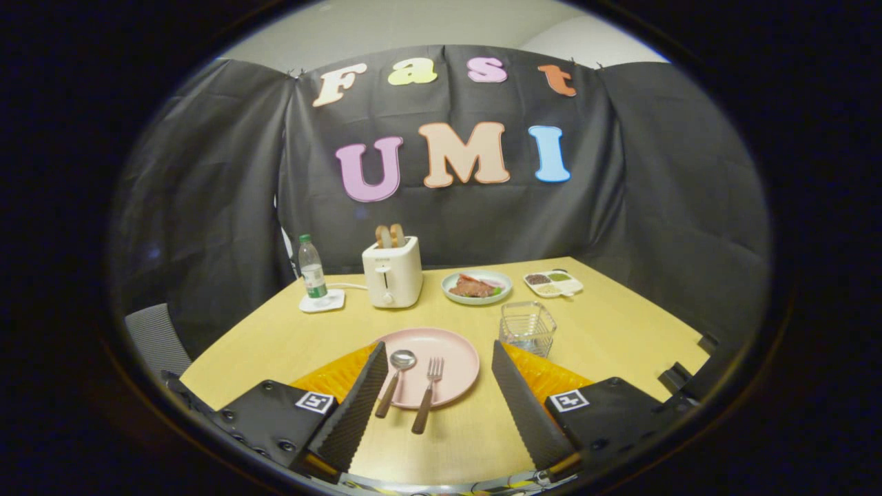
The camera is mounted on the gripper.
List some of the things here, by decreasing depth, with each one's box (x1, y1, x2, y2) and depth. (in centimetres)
colorful letter: [529, 125, 571, 183], 83.7 cm
colorful letter: [336, 136, 403, 203], 81.9 cm
colorful letter: [418, 122, 510, 188], 81.5 cm
white divided dish: [442, 269, 513, 306], 70.8 cm
white coaster: [299, 289, 345, 313], 62.4 cm
plate of food: [442, 269, 513, 305], 60.7 cm
white divided dish: [523, 270, 584, 298], 57.1 cm
plastic bottle: [298, 234, 327, 298], 54.1 cm
white toaster: [362, 236, 423, 308], 53.7 cm
spoon: [375, 350, 417, 418], 35.0 cm
pink plate: [378, 327, 480, 409], 34.8 cm
fork: [411, 357, 444, 434], 32.8 cm

